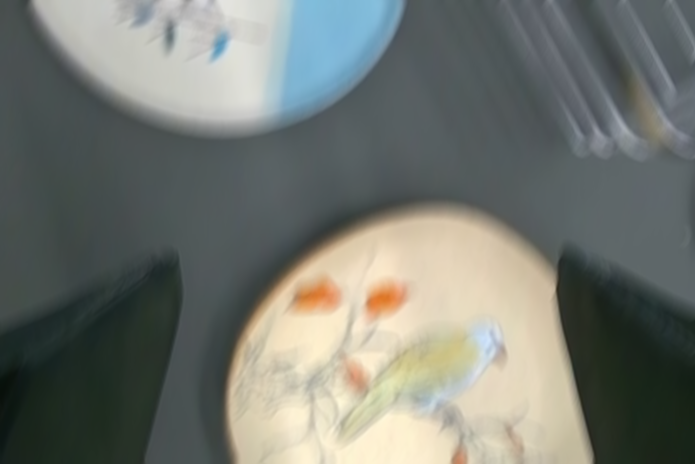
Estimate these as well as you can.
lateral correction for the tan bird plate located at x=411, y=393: right
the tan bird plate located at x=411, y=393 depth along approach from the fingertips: 6.0 centimeters
